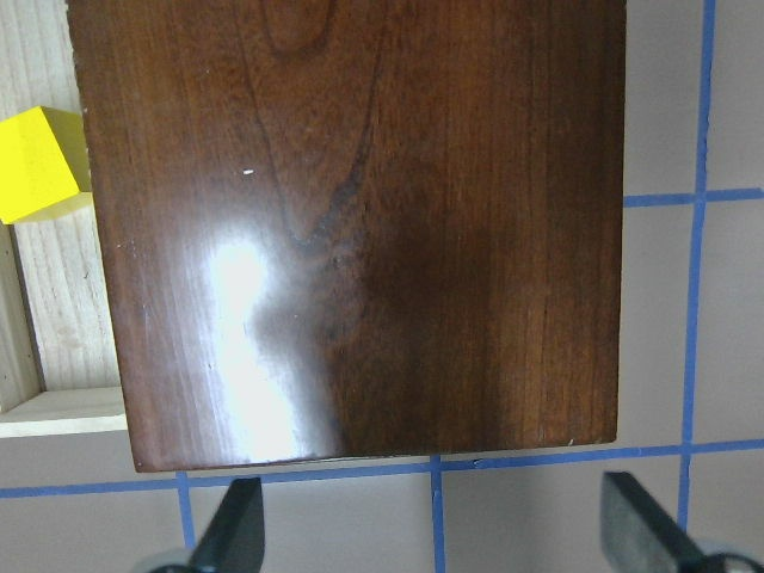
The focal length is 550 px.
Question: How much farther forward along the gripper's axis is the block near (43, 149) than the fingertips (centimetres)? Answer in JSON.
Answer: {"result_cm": 15.2}

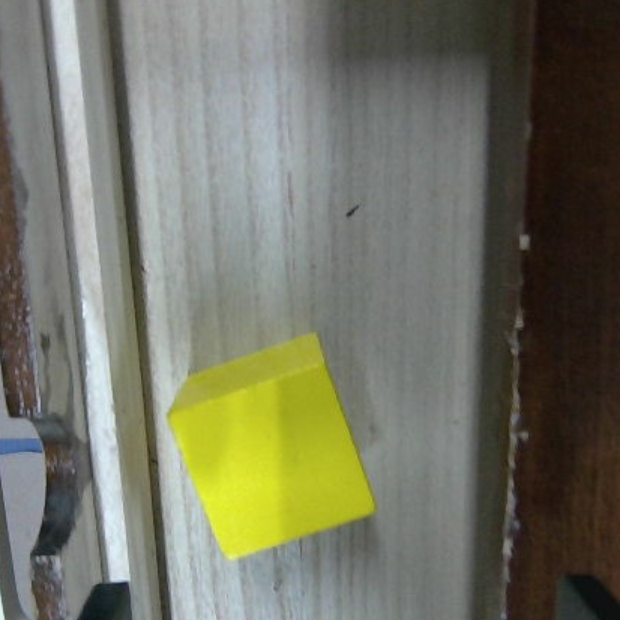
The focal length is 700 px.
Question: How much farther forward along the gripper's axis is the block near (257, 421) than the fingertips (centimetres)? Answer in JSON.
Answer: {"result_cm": 4.5}

